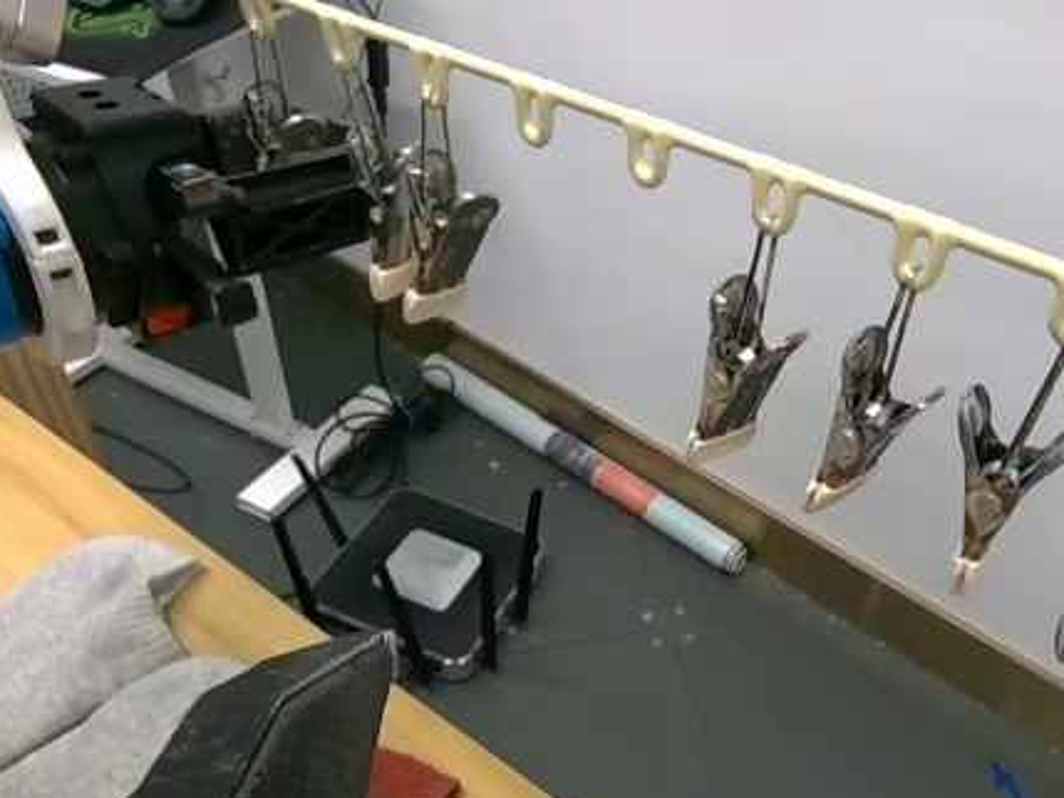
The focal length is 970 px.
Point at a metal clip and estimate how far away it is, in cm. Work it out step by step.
Pixel: (1003, 469)
Edges: (958, 423), (1033, 484)
Size in the image = √((1033 − 958)² + (484 − 423)²) = 97 px
Actual size ≈ 2.1 cm
Distance from the camera = focal length × actual size / size in the image = 970 × 2.1 / 97 = 21.0 cm
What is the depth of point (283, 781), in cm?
7.5
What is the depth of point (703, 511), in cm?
128.6
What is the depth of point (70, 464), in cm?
48.1
